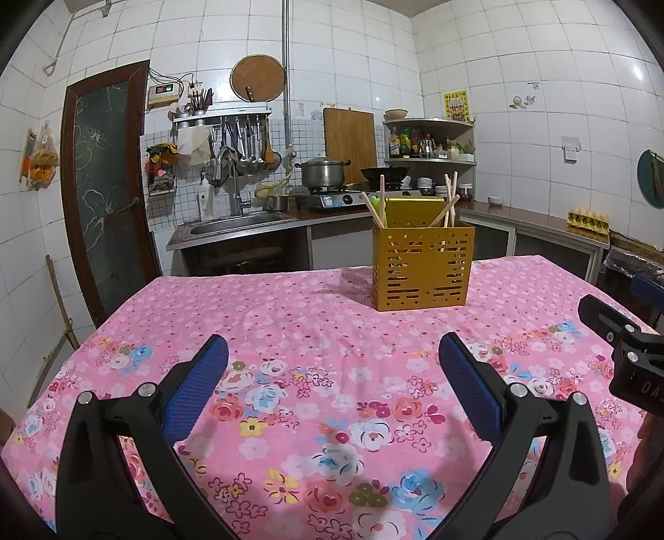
Query: Pick the farther one: the silver pot @ (323, 175) or the wooden board @ (350, 141).
Result: the wooden board
Query: How far is point (305, 56) from me, looking through this camera?
Result: roughly 135 centimetres
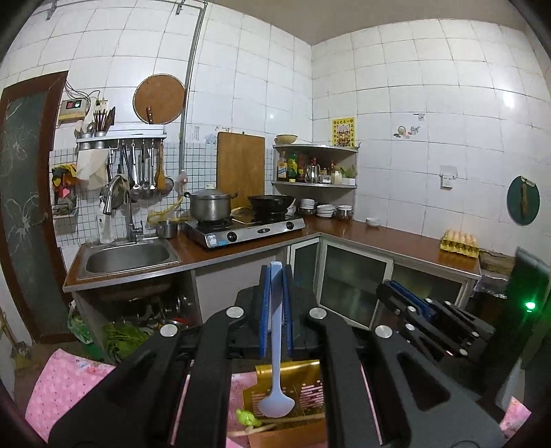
Query: Pick the farther one: the holder @ (303, 389) or point (370, 136).
Result: point (370, 136)
Query: How far is point (115, 350) from me, looking through this camera?
Result: roughly 70 centimetres
